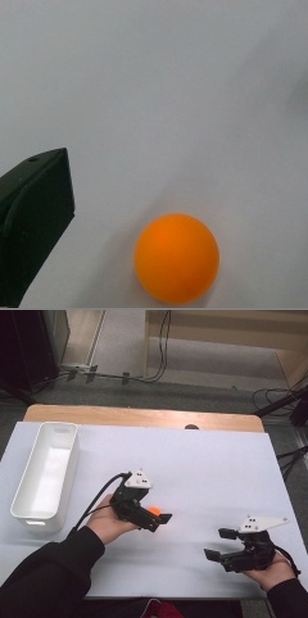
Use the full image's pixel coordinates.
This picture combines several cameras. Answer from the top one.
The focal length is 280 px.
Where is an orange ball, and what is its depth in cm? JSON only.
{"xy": [176, 257], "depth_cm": 11.8}
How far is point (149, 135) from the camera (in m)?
0.195
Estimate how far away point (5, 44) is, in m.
0.222
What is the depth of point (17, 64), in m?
0.212
